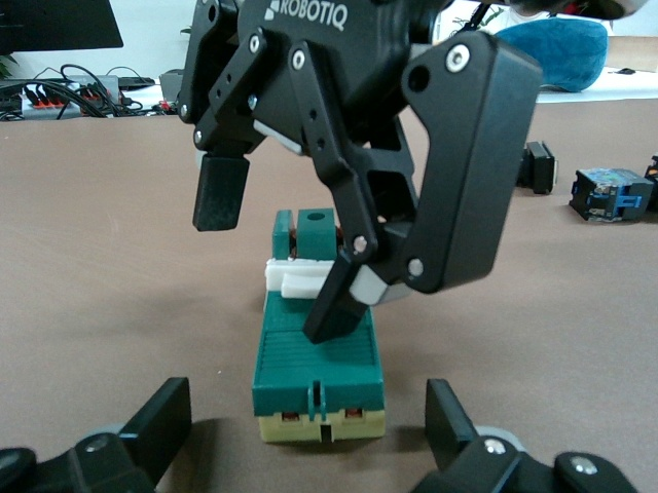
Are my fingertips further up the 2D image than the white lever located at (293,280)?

no

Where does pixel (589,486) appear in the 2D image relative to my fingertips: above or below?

below

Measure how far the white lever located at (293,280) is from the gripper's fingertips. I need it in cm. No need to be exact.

~5 cm

